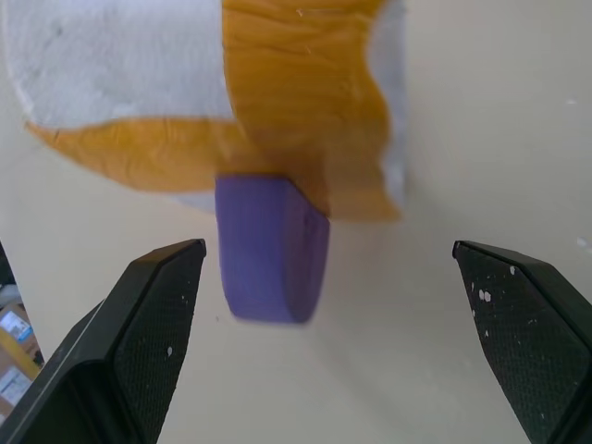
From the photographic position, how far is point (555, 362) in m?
0.065

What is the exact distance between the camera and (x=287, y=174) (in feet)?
0.312

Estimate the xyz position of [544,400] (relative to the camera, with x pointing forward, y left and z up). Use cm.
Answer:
(6.7, -4.6, -3.3)

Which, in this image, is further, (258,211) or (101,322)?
(258,211)

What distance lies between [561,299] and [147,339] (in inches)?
3.07

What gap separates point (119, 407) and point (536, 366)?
0.077m

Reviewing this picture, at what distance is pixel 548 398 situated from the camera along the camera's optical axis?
0.066 meters

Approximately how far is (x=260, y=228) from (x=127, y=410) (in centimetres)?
5.3

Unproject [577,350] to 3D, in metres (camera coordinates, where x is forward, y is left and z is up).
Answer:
(0.060, -0.047, -0.021)

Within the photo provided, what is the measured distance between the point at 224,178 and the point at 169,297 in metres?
0.034

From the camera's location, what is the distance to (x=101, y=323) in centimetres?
6.3

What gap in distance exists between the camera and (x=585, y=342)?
0.194 feet

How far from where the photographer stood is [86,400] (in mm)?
57

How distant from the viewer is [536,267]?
0.250ft

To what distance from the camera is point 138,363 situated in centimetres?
6.4

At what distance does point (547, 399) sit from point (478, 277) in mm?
32

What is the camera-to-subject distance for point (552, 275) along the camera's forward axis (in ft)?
0.244

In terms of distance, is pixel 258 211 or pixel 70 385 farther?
pixel 258 211

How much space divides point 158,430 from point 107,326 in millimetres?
25

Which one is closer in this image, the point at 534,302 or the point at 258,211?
the point at 534,302

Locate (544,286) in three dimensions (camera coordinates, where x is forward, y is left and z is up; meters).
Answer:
(0.071, -0.049, -0.012)
